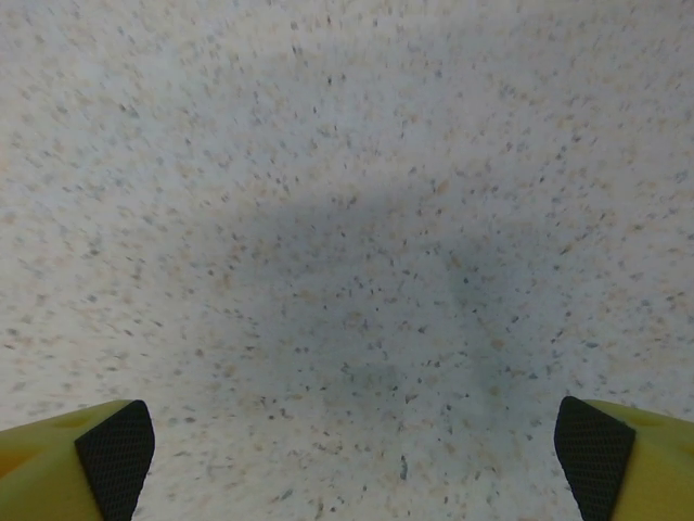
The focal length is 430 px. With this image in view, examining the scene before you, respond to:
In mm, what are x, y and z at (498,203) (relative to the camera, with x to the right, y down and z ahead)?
(64, -26, 181)

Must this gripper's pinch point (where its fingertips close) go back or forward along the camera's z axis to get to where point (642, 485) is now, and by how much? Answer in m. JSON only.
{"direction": "back", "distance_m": 0.026}

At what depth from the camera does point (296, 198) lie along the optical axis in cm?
18.5

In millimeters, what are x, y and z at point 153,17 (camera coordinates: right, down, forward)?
(-102, -129, 220)

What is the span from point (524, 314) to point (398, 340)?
5.1cm

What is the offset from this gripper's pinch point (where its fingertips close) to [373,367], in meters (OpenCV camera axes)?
(0.008, 0.004, 0.069)

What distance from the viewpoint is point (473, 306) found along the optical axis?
0.168m

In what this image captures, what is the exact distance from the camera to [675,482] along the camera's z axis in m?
0.061

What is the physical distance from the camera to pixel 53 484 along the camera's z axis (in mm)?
64

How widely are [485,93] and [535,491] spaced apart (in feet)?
0.551

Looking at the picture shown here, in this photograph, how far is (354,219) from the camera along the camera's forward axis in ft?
0.593

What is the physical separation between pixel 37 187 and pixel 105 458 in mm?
165

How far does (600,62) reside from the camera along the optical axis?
203mm

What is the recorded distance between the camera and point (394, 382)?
160mm

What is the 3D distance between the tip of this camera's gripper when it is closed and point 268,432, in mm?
75

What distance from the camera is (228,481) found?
0.494 ft

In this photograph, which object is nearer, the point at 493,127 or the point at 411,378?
the point at 411,378

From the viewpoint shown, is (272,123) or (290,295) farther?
(272,123)

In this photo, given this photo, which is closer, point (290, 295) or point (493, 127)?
point (290, 295)

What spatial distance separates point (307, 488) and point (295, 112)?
0.522ft

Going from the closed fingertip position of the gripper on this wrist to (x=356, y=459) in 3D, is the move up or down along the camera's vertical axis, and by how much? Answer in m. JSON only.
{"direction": "down", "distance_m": 0.035}

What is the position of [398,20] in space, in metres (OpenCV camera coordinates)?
(0.025, -0.125, 0.215)

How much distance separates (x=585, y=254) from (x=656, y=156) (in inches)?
2.38

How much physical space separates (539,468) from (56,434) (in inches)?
5.79

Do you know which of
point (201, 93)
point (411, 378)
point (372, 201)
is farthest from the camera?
point (201, 93)

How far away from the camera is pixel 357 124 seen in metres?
0.196

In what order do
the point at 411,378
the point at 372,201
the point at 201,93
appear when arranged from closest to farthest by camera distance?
the point at 411,378
the point at 372,201
the point at 201,93
